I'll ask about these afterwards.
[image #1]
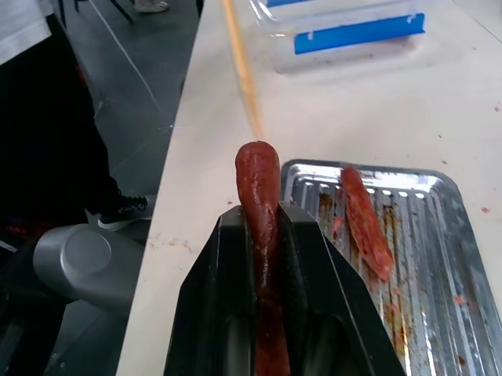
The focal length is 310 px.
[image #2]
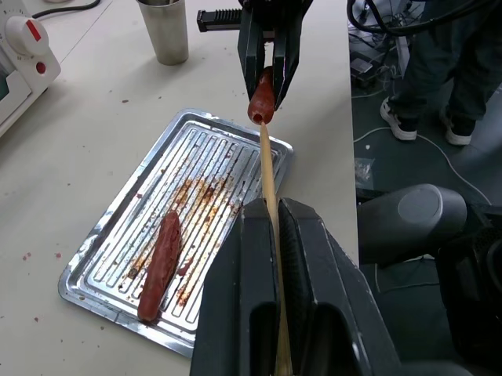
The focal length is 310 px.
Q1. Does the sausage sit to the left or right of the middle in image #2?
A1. Left

